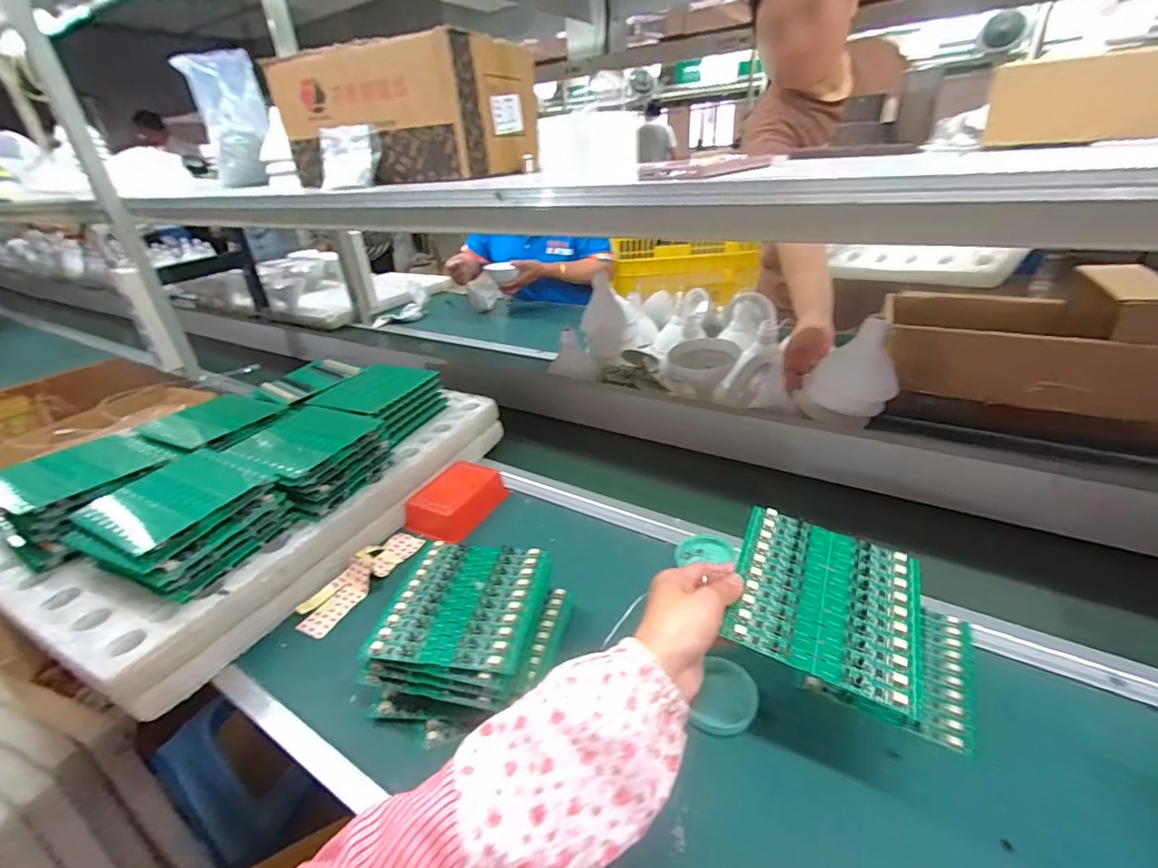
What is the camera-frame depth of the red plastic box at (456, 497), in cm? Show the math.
Edges: (418, 534), (494, 468)
True size parallel to the image plane: about 13.9 cm
Size in pixels = sqrt((494 - 418)^2 + (534 - 468)^2) = 101 px
Focal length: about 500 px
Distance from the camera = focal length * true size / size in pixels = 500 * 13.9 / 101 = 68.8 cm
